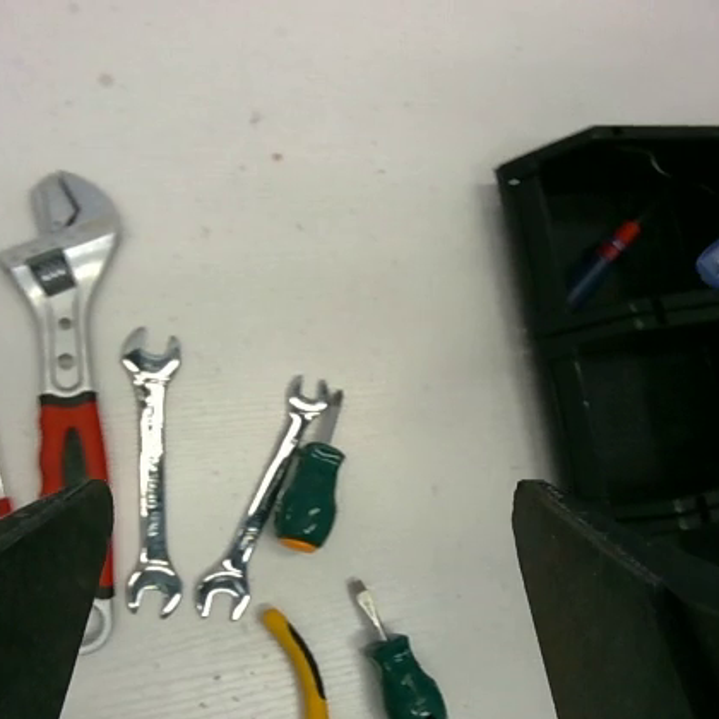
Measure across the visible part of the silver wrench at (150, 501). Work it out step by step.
True size ≈ 12.7 cm
Edges: (150, 355), (150, 589)
Size in pixels = 589 - 355 = 234 px
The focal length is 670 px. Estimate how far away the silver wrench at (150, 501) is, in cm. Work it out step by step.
Depth = focal length · true size / size in pixels = 670 · 12.7 / 234 = 36.4 cm
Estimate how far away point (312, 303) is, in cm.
41.1
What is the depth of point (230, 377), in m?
0.388
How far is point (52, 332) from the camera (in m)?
0.350
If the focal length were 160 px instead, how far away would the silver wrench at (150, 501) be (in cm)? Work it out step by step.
Depth = focal length · true size / size in pixels = 160 · 12.7 / 234 = 8.7 cm
